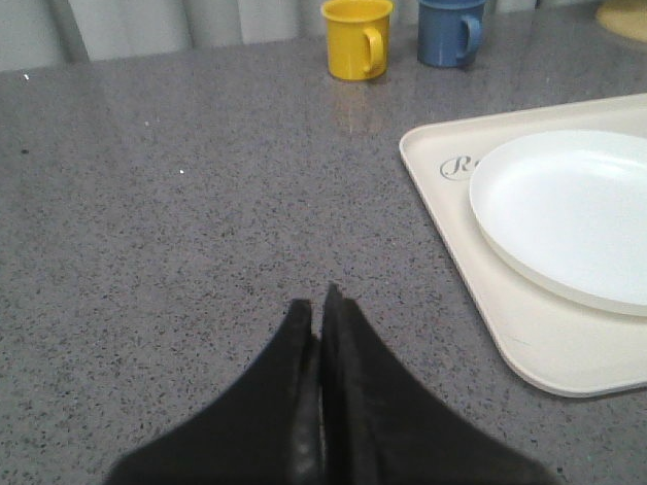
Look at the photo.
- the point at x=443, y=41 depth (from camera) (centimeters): 55.2
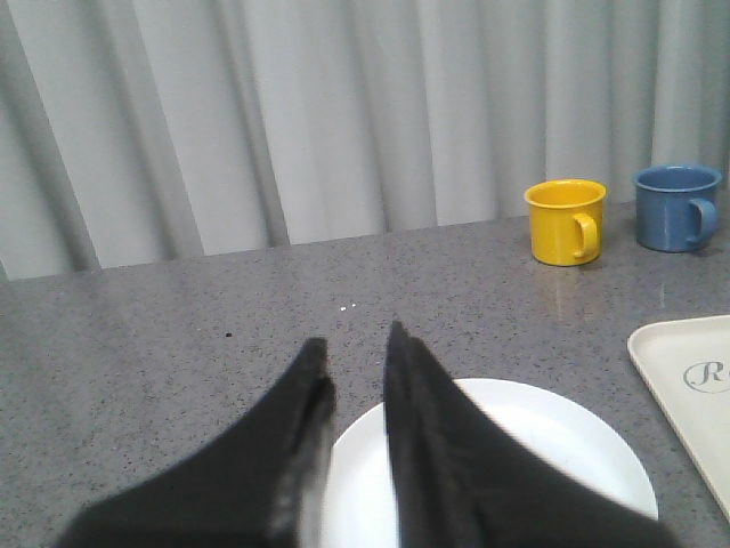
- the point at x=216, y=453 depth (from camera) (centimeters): 7.3
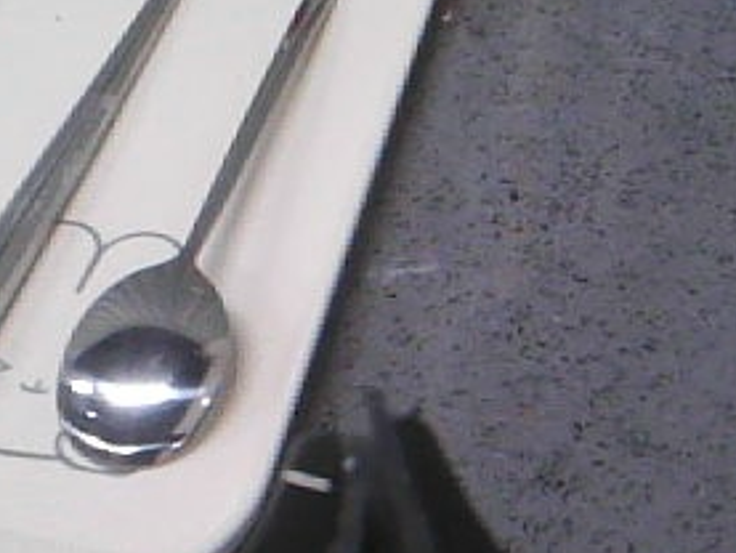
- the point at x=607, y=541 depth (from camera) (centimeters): 27.0
